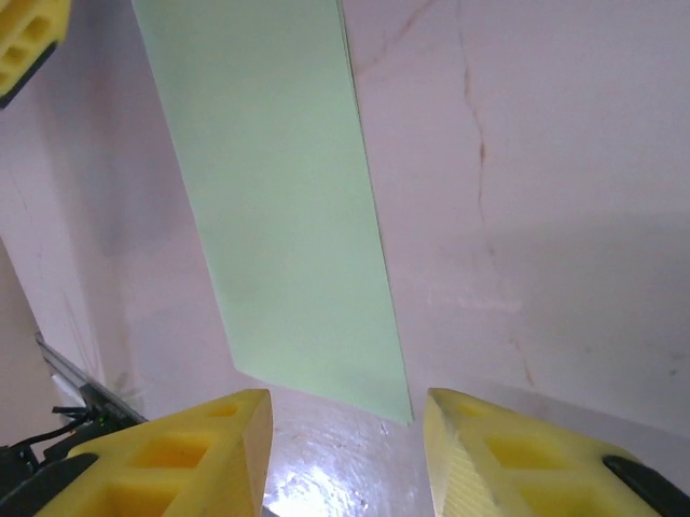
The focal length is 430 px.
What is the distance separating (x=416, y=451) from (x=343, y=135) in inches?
4.24

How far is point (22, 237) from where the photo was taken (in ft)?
1.562

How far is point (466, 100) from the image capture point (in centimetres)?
9.4

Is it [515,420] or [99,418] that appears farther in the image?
[99,418]

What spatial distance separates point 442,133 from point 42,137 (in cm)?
32.1

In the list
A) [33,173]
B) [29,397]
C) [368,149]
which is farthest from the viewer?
[29,397]

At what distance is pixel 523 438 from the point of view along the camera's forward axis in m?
0.071

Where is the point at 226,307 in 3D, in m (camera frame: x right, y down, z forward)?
(-0.055, 0.023, 0.202)

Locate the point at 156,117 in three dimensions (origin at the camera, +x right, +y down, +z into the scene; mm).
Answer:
(-82, -62, 187)

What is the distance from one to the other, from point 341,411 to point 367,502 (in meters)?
0.044

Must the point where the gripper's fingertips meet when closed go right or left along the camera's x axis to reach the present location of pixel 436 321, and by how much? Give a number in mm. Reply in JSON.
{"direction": "right", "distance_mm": 25}

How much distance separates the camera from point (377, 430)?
0.155 meters

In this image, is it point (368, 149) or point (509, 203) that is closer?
point (509, 203)

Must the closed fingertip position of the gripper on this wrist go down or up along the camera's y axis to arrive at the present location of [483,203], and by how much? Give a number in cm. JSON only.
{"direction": "up", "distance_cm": 4.7}

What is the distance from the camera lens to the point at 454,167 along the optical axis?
0.333ft

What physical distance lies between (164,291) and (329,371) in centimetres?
13.2

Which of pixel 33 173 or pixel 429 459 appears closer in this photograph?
pixel 429 459

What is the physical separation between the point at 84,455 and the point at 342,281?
90 millimetres

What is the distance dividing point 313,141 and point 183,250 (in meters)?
0.114

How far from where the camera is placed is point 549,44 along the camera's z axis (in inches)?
3.16

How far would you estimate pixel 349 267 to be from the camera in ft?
0.449

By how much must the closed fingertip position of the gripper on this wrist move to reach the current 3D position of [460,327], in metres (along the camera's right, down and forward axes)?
(0.031, -0.015, 0.022)

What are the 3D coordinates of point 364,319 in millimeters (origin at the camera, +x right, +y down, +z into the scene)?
(7, 20, 140)

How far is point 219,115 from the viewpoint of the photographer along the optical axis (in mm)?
156

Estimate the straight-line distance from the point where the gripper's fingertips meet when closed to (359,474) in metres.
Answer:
0.097

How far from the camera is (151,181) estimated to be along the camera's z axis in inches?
8.28

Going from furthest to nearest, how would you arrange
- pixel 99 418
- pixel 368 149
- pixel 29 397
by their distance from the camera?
pixel 29 397 → pixel 99 418 → pixel 368 149
